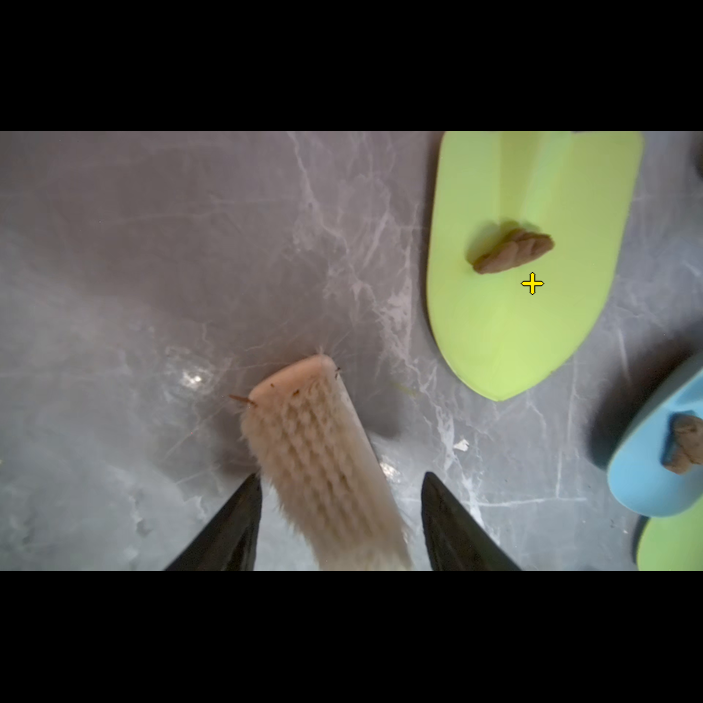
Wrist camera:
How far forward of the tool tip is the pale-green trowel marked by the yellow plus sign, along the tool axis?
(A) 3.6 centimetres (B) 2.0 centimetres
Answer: A
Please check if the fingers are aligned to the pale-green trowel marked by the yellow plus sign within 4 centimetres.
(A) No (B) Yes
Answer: A
